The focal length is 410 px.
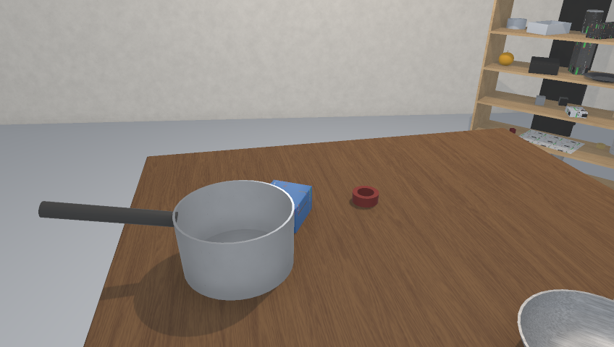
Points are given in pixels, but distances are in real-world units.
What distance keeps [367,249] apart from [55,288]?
56.56 inches

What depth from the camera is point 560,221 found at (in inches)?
28.62

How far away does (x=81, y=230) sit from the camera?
1.917 metres

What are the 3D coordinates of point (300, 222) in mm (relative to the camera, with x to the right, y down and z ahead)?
(-11, 84, 712)

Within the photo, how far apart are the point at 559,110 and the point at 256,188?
7.018 ft

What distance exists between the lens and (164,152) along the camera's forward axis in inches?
106.83

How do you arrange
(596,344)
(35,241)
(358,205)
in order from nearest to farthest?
(596,344) → (358,205) → (35,241)

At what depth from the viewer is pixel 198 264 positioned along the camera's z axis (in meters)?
0.541

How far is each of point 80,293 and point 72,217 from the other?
3.958 ft

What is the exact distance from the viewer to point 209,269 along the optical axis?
53.7cm

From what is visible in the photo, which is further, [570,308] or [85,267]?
[85,267]

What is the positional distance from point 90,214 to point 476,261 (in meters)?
0.555

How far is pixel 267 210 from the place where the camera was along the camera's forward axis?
674 millimetres

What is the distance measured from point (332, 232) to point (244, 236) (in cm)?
14.7

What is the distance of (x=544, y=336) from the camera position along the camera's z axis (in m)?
0.494

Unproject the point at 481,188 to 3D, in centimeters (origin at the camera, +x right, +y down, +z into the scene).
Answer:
(35.2, 3.0, 83.4)

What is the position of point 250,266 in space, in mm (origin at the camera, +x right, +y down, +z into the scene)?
(-74, 120, 537)

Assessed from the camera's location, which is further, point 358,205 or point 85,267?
point 85,267

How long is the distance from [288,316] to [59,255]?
5.262 feet

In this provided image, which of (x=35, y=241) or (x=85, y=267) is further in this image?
(x=35, y=241)

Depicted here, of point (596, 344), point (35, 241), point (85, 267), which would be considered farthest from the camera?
point (35, 241)

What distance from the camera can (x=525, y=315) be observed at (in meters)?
0.495

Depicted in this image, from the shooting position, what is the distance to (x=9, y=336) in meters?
1.376
